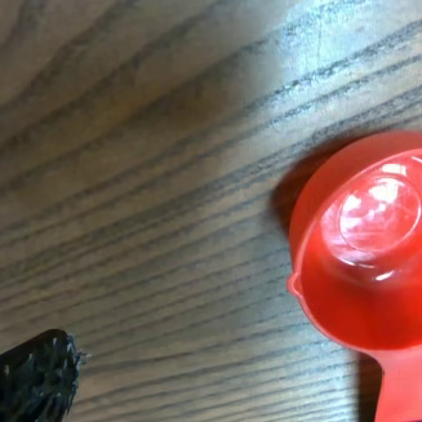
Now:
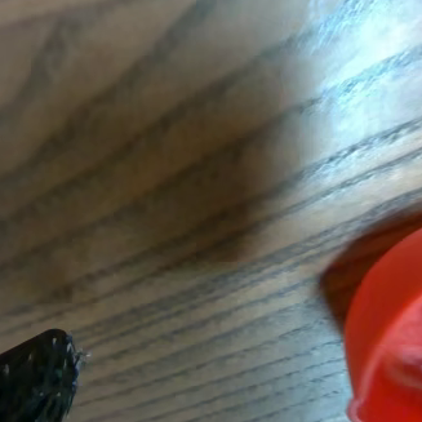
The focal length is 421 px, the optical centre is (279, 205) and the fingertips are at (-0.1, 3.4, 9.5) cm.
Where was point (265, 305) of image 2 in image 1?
[226, 218]
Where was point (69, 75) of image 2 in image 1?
[52, 19]
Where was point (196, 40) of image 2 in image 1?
out of view
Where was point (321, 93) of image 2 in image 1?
[267, 35]
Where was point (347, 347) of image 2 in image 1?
[290, 243]
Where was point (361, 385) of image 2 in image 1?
[297, 261]
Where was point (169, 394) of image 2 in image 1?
[149, 294]
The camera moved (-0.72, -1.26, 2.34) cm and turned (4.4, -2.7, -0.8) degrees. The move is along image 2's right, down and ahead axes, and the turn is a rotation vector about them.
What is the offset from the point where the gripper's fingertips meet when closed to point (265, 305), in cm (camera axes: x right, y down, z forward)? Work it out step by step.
Match in image 1: (226, 218)
Lens distortion: small
With the camera's turn undone = (226, 218) rotated by (-4.4, 2.7, 0.8) degrees = (245, 250)
Shift in y = 250 − 305 = -55 px
Pixels from centre = 250 − 205 = 45 px
Depth = (focal length × move down − pixels from centre × move ahead) ÷ shift = (421 × (-1.26) − 45 × 2.34) ÷ (-55) = (-530.46 − 105.3) ÷ (-55) = -635.76 ÷ (-55) = 11.6 cm
Right of the camera = (x − centre x) × depth ÷ focal length = (265 − 279) × 11.6 ÷ 421 = -0.4 cm
Down from the camera = (y − centre y) × depth ÷ focal length = (305 − 205) × 11.6 ÷ 421 = 2.8 cm
From the fingertips = (right, down, depth) − fingertips = (-0.4, 2.8, 11.6) − (-0.1, 3.4, 9.5) = (-0.3, -0.6, 2.1) cm
Would closing now pinch that exact spot? no
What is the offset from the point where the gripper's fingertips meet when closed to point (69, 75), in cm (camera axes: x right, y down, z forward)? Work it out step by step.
Match in image 1: (52, 19)
Lens distortion: small
With the camera's turn undone = (52, 19) rotated by (-4.4, 2.7, 0.8) degrees = (85, 57)
Shift in y = 57 − 75 = -18 px
Pixels from centre = 57 − 205 = -148 px
Depth = (focal length × move down − pixels from centre × move ahead) ÷ shift = (421 × (-1.26) − (-148) × 2.34) ÷ (-18) = (-530.46 − (-346.32)) ÷ (-18) = -184.14 ÷ (-18) = 10.2 cm
Right of the camera = (x − centre x) × depth ÷ focal length = (69 − 279) × 10.2 ÷ 421 = -5.1 cm
Down from the camera = (y − centre y) × depth ÷ focal length = (75 − 205) × 10.2 ÷ 421 = -3.1 cm
From the fingertips = (right, down, depth) − fingertips = (-5.1, -3.1, 10.2) − (-0.1, 3.4, 9.5) = (-5.0, -6.5, 0.7) cm
Would closing now pinch that exact spot? no
